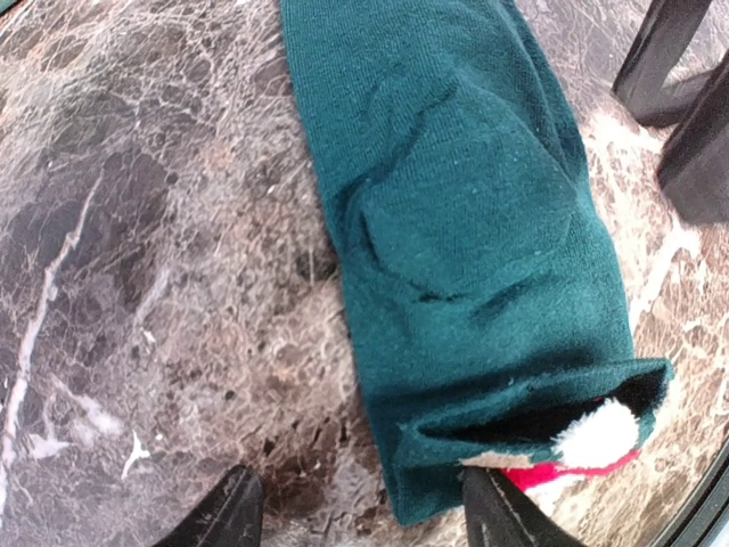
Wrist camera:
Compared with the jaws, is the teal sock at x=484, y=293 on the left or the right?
right
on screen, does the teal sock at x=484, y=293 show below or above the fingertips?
above
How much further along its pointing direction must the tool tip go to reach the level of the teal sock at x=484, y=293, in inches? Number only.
0.8
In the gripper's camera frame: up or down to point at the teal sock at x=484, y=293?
up
